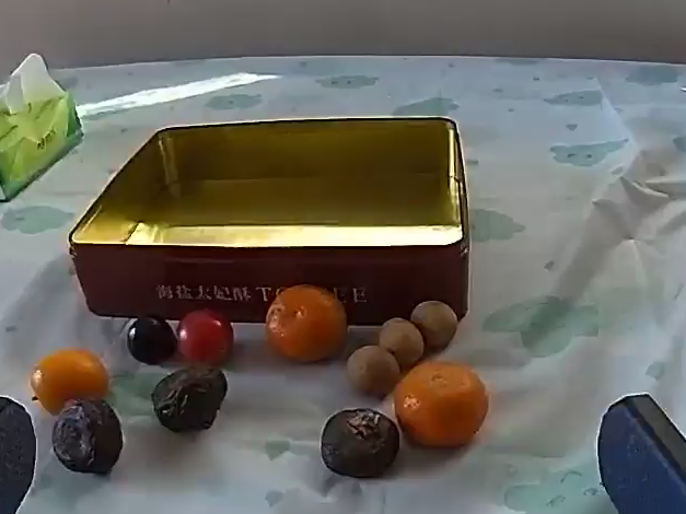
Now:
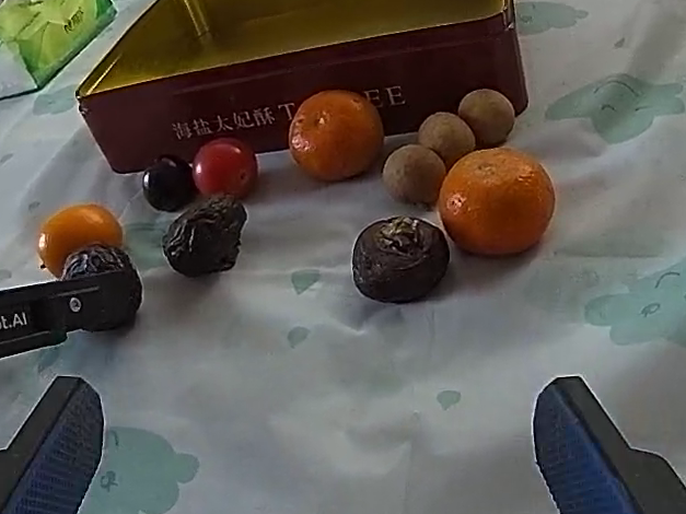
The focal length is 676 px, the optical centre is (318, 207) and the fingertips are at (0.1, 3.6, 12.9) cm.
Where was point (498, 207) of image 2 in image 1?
[444, 412]
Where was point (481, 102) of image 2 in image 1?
[432, 312]
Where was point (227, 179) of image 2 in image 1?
[209, 350]
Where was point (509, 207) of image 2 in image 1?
[452, 411]
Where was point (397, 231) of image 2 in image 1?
[362, 422]
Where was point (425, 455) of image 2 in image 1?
out of view
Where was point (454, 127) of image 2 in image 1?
[408, 333]
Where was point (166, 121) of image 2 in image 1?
[152, 282]
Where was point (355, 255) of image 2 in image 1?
[324, 437]
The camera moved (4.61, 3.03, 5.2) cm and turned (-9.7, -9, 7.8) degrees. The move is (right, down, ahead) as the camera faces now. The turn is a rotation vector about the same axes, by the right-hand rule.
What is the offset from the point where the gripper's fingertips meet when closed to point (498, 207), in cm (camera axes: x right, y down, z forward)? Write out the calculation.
In image 1: (444, 412)
Lens distortion: too large to triangulate
Estimated depth ≈ 22.4 cm
Right of the camera = (x − centre x) × depth / focal length = (498 − 318) × 22.4 / 676 = 6.0 cm
Down from the camera = (y − centre y) × depth / focal length = (207 − 207) × 22.4 / 676 = 0.0 cm
From the fingertips = (right, down, depth) − fingertips = (6.0, 0.0, 22.4) − (0.1, 3.6, 12.9) = (5.9, -3.6, 9.5) cm
Is that point where the fingertips would close? no
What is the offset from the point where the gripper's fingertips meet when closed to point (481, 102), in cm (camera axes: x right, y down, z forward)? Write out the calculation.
In image 1: (432, 312)
Lens distortion: too large to triangulate
Estimated depth ≈ 28.0 cm
Right of the camera ≈ 7.0 cm
Down from the camera ≈ -4.5 cm
From the fingertips = (right, down, depth) − fingertips = (7.0, -4.5, 28.0) − (0.1, 3.6, 12.9) = (6.9, -8.1, 15.1) cm
Is that point where the fingertips would close? no
